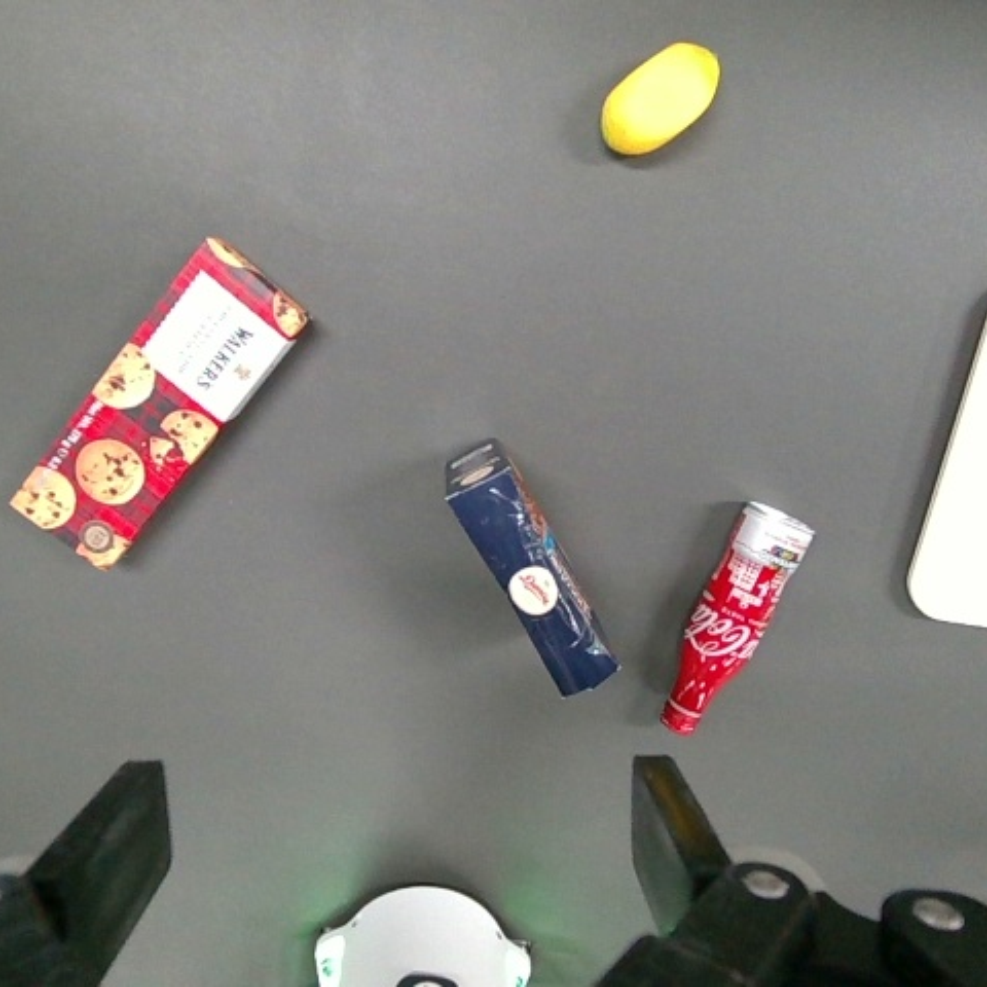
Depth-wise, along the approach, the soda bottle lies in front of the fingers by 0.360 meters.
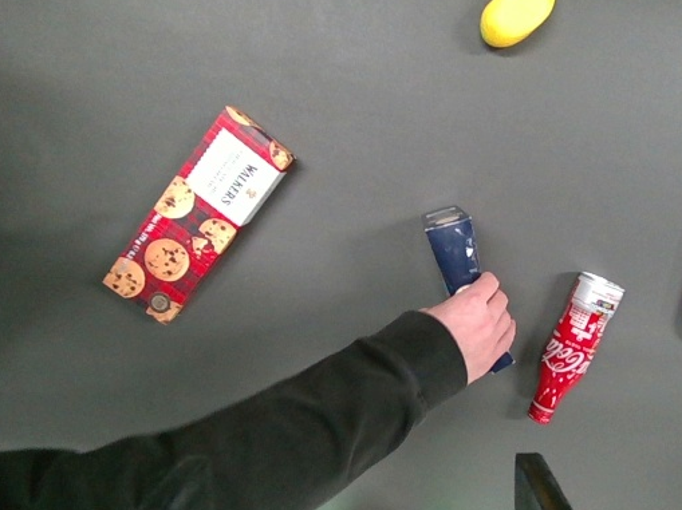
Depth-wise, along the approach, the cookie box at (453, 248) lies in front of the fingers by 0.380 meters.
